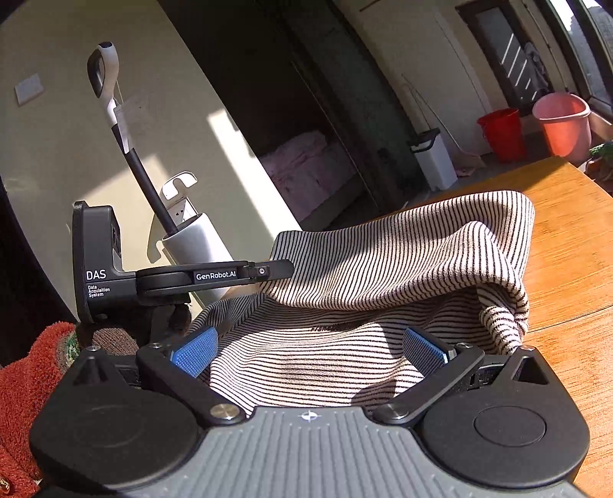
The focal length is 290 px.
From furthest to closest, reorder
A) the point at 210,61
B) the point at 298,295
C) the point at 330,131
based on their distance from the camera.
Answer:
1. the point at 330,131
2. the point at 210,61
3. the point at 298,295

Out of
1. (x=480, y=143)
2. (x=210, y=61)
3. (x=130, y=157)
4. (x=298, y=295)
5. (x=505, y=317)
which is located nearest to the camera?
(x=505, y=317)

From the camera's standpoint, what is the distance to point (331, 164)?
212.4cm

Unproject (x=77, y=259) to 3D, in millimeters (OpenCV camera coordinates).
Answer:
(-176, -1, 164)

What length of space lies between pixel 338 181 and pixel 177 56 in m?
1.588

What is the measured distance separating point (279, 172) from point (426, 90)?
1275 mm

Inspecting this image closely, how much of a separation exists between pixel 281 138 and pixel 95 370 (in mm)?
1983

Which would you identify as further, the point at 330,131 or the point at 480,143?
the point at 330,131

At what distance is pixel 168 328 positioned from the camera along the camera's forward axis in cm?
20.8

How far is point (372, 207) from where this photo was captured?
2.004m

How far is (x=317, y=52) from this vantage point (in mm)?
1310

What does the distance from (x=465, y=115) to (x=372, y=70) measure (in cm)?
79.2

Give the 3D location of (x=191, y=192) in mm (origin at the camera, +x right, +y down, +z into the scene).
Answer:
(-343, -196, 761)

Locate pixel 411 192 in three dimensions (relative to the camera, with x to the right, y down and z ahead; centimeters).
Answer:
(69.5, -47.2, 184.5)

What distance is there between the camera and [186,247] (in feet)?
1.615

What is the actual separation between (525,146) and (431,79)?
2.741 feet

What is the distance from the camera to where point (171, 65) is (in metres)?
0.719

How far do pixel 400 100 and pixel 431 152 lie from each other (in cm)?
66.2

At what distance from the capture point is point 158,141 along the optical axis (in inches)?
27.48

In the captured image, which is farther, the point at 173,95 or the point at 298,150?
the point at 298,150

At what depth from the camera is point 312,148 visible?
2.015m

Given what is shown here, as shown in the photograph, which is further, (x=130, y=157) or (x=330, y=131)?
(x=330, y=131)

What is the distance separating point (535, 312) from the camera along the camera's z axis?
13.5 centimetres
